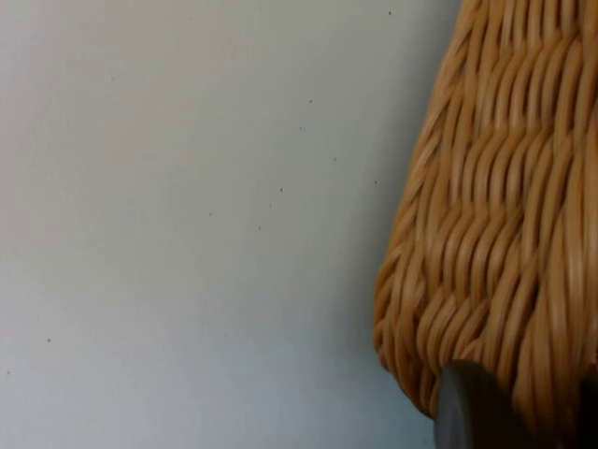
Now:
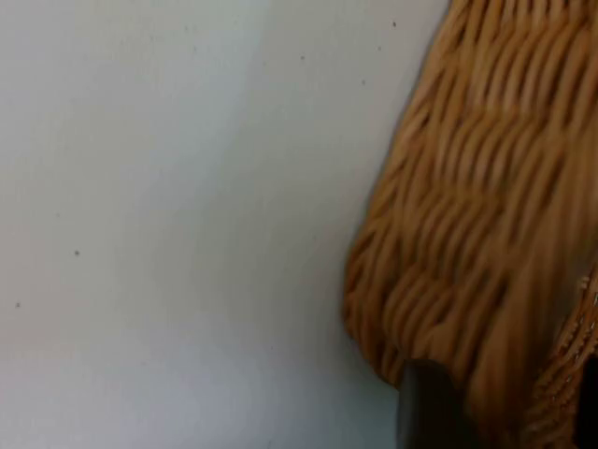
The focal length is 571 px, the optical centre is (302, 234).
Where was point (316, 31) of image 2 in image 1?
[215, 197]
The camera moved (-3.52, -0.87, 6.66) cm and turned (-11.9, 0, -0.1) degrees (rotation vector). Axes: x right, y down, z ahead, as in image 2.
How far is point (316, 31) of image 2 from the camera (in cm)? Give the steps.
Same point in image 1: (215, 197)
Lens distortion: small
Without the rotation = (215, 197) rotated by (11.9, 0, 0.1) degrees = (212, 74)
Parallax in x = 212 - 316 = -104 px
Pixels from centre = 212 - 302 = -90 px
Depth = (focal length * move right - pixels from centre * move ahead) / parallax = (571 * (-3.52) - (-90) * 6.66) / (-104) = (-2009.92 - (-599.4)) / (-104) = -1410.52 / (-104) = 13.6 cm
